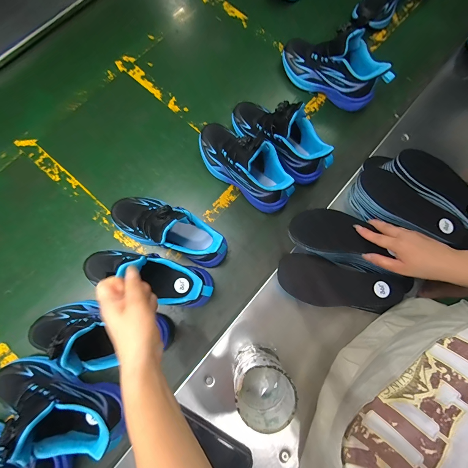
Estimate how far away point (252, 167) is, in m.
0.45
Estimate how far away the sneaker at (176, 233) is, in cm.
45.9
